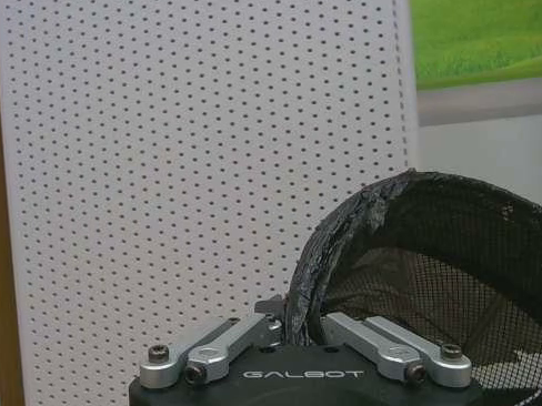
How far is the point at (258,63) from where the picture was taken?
20.7 inches
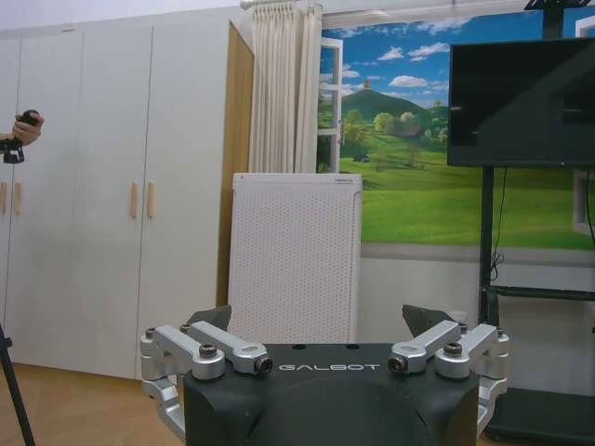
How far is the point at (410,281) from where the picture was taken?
75.5 inches
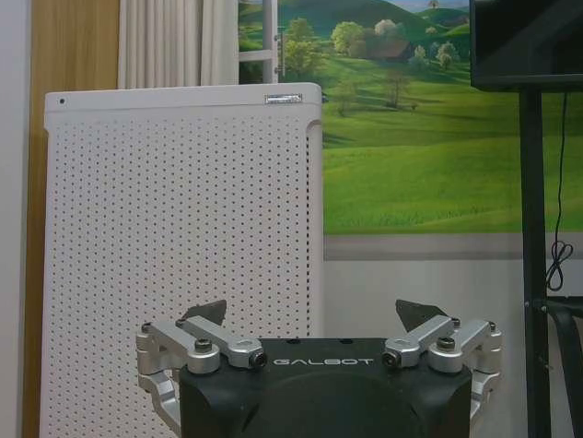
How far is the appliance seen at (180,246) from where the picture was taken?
26.5 inches
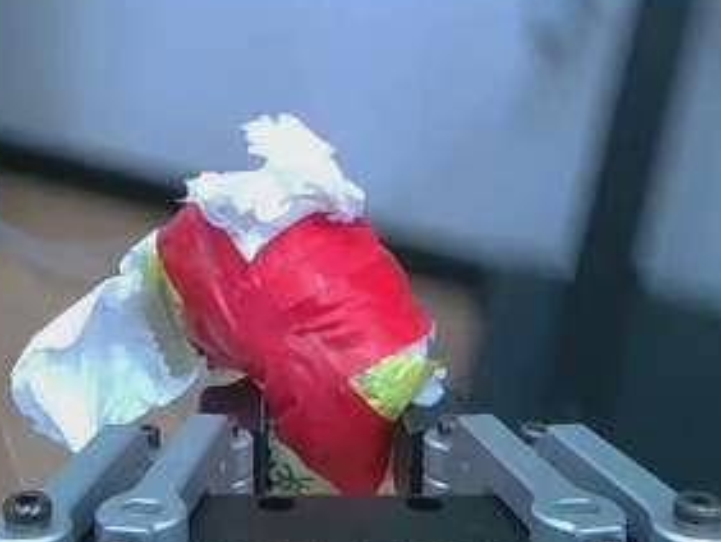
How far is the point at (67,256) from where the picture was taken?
39.2 inches
